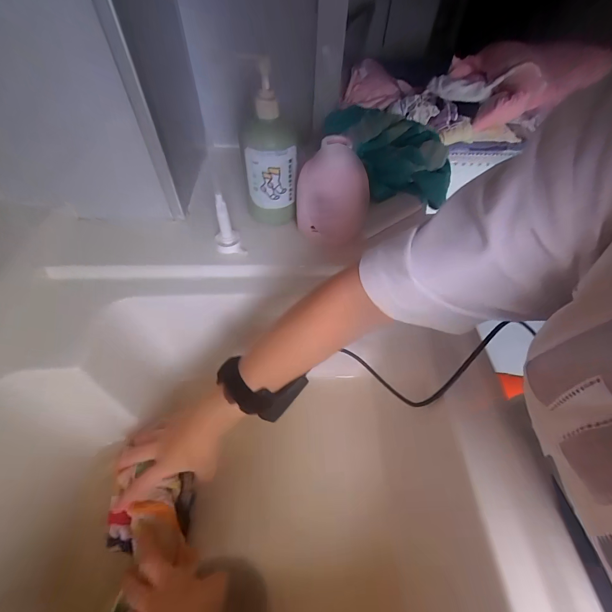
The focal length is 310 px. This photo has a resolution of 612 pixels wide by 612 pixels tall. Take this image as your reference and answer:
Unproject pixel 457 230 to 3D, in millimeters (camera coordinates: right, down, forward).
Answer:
(98, -48, 198)

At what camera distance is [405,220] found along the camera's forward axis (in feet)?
1.545

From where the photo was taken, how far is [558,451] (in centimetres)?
20.7

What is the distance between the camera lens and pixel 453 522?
1.310 feet

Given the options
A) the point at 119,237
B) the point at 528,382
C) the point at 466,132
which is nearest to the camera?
the point at 528,382

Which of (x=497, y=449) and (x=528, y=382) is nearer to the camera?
(x=528, y=382)

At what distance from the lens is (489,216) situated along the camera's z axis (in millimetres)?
180

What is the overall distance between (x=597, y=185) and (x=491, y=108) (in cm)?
204.8

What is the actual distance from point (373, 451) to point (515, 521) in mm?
188

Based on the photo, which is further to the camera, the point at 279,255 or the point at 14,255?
the point at 14,255

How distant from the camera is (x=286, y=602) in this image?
0.347 meters

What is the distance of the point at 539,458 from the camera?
326 mm

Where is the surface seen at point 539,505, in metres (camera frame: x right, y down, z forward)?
(0.234, 0.200, 0.309)

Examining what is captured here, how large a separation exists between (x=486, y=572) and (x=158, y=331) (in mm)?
496

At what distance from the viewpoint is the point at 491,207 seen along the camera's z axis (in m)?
0.179

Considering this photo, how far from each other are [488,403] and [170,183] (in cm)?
50.9

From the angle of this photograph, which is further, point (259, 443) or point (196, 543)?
point (259, 443)

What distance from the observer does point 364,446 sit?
0.467m

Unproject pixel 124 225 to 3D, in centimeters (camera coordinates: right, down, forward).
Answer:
(-27.2, -12.0, 46.0)

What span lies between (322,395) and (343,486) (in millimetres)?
129

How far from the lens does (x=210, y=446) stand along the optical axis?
1.081ft

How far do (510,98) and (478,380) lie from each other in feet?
6.616

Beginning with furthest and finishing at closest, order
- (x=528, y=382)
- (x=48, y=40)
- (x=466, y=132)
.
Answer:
(x=466, y=132) > (x=48, y=40) > (x=528, y=382)
